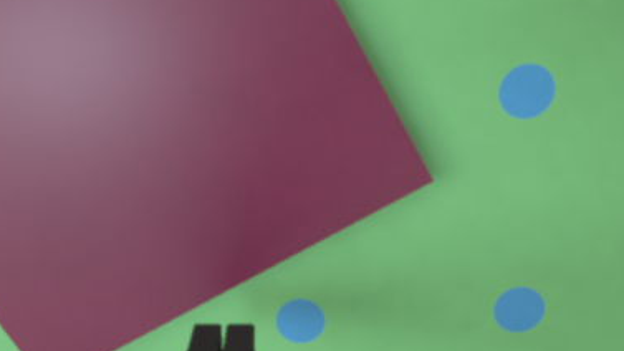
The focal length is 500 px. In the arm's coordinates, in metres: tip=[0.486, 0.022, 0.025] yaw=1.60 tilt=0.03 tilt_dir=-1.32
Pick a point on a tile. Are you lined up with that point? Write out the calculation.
Tile: at (101, 62)
Going straight down, the gripper lands at: (233, 300)
Error right in the picture ≈ -0.024 m
Error up in the picture ≈ 0.053 m
Picture right, in the arm's axes = (cos(yaw), sin(yaw)) = (cos(1.60), sin(1.60)) = (-0.029, 1.000)
Picture up, in the arm's axes = (-sin(yaw), cos(yaw)) = (-1.000, -0.029)
Move = error right * picture right + error up * picture up = -0.024 * (-0.029, 1.000) + 0.053 * (-1.000, -0.029) = (-0.052, -0.026) m
Target = tip + move = (0.486, 0.022) + (-0.052, -0.026) = (0.434, -0.004) m
Length of the move = sqrt((-0.052)^2 + (-0.026)^2) = 0.058 m
Lined up (within 0.02 m)? 0.058 >= 0.02, so no
